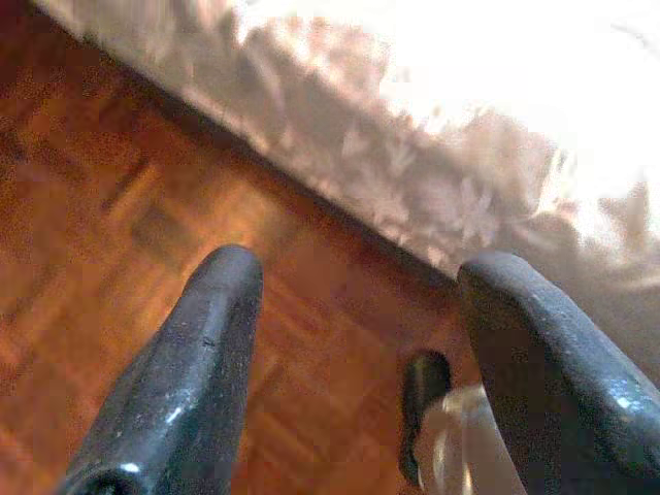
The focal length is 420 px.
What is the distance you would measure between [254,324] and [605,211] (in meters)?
0.297

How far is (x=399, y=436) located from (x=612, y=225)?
0.492 m

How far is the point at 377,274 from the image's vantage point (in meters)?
0.692

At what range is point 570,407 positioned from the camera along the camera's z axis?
0.062 m

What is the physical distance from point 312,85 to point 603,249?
0.849 feet

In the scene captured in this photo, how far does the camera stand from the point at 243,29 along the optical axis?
351 mm

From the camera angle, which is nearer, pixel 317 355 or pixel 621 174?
pixel 621 174

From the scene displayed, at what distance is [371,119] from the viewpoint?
1.108 ft

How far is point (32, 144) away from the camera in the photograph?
846mm

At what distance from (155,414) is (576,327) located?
0.214 ft

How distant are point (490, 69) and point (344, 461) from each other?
0.606 meters

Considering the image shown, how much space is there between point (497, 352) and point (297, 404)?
652mm

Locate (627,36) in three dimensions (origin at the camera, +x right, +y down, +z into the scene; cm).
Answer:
(21.9, -15.3, 30.0)

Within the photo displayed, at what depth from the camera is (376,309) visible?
2.255 feet

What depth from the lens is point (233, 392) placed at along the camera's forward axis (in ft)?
0.238

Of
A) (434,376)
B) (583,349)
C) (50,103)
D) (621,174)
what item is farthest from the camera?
(50,103)

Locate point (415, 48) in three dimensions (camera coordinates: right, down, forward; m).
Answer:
(0.066, -0.150, 0.315)

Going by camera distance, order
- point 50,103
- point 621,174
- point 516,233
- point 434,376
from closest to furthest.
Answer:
point 621,174
point 516,233
point 434,376
point 50,103

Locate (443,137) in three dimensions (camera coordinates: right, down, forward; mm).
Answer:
(89, -83, 318)

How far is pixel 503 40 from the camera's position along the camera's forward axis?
30.8 centimetres

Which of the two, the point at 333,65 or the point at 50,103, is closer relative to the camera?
the point at 333,65

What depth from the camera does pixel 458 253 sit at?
1.396 feet

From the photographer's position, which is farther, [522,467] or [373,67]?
[373,67]
